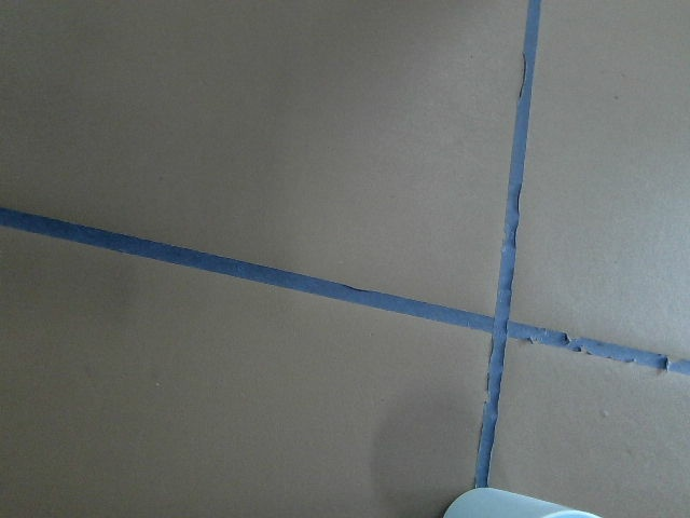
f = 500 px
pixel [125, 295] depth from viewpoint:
279 mm.
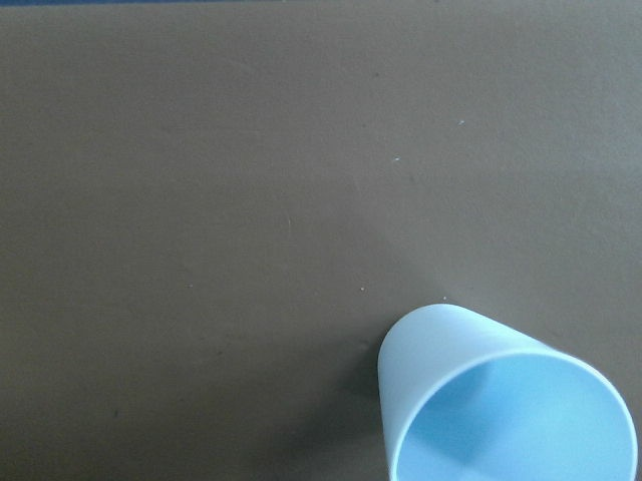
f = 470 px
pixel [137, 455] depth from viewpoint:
221 mm.
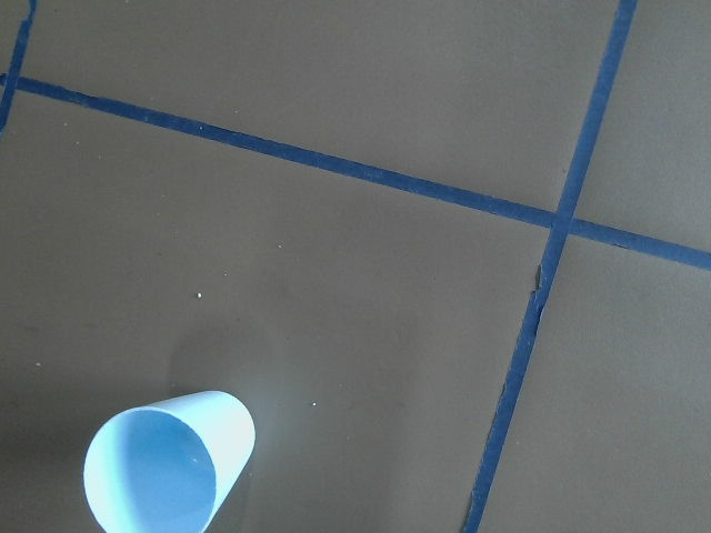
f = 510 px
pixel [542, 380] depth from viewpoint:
317 mm.
